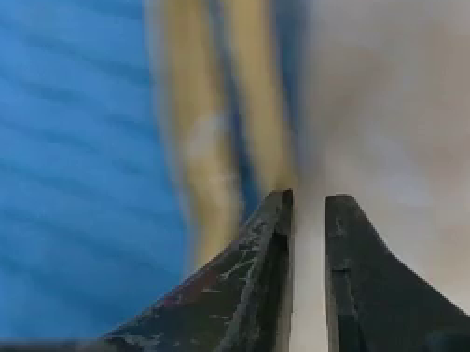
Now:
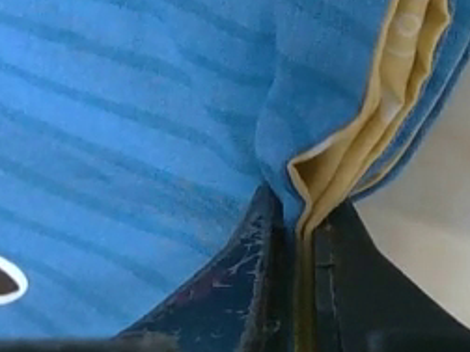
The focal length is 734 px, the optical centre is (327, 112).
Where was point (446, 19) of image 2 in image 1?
moved
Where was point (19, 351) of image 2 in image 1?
on the gripper
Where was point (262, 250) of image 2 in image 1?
on the gripper
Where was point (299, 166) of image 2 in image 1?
moved
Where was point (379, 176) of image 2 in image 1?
moved
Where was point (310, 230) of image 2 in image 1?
on the gripper
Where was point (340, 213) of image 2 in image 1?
on the gripper
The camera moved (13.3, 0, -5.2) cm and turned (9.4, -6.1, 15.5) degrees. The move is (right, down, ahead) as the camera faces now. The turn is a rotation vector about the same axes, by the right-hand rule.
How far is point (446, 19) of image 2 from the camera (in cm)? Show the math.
In image 1: it moved, so can't triangulate
Depth by eye ≈ 11.7 cm
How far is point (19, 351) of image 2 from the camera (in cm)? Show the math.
In image 1: it moves with the camera, so can't triangulate
Depth by eye ≈ 3.5 cm
